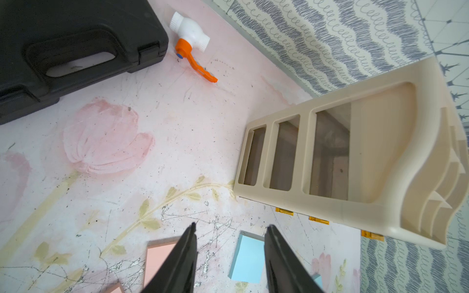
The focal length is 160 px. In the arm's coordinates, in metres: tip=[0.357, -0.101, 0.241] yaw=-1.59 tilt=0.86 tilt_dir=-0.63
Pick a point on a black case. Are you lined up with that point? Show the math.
Black case: at (76, 25)
Going straight down, the gripper lands at: (159, 198)
Offset right in the picture ≈ -0.119 m
Offset up in the picture ≈ 0.196 m
Picture right, in the arm's axes = (cos(yaw), sin(yaw)) = (cos(-1.59), sin(-1.59)) = (-0.019, -1.000)
Picture up, in the arm's axes = (-sin(yaw), cos(yaw)) = (1.000, -0.019)
Move = offset right × picture right + offset up × picture up = -0.119 × (-0.019, -1.000) + 0.196 × (1.000, -0.019) = (0.198, 0.115) m
Goal = tip + move = (0.357, -0.101) + (0.198, 0.115) = (0.555, 0.014) m
Length of the move = √(0.198² + 0.115²) = 0.229 m
Lined up (within 0.02 m)? 0.229 ≥ 0.02, so no
